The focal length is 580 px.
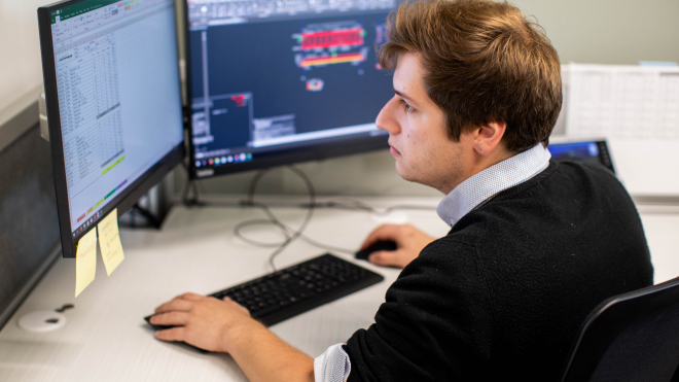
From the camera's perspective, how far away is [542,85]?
823 millimetres

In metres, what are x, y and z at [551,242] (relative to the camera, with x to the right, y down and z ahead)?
(0.26, 0.06, 0.71)

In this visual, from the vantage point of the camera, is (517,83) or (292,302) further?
(292,302)

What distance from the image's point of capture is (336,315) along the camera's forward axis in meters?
0.99

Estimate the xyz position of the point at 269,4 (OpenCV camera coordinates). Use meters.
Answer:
(-0.14, -0.38, 1.17)

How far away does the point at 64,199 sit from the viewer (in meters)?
0.77

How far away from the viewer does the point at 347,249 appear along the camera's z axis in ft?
4.07

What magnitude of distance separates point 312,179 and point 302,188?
4 centimetres

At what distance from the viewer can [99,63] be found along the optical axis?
845 mm

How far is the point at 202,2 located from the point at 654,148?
1133 mm

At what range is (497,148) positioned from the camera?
84 cm

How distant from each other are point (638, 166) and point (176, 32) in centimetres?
114

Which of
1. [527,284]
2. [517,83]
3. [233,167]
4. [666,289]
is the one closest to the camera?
[666,289]

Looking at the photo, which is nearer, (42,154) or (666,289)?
(666,289)

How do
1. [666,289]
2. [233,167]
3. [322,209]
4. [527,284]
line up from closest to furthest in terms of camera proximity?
[666,289]
[527,284]
[233,167]
[322,209]

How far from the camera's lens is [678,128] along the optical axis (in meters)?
1.43

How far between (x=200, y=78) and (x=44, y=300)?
1.65 ft

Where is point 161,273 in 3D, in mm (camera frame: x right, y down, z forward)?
(-346, 159, 1115)

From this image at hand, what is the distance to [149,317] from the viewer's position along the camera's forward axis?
94 cm

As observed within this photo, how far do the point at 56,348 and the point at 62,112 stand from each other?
1.21ft

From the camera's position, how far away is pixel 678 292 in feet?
1.84

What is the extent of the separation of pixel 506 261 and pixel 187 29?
77cm

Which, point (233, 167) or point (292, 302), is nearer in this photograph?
point (292, 302)
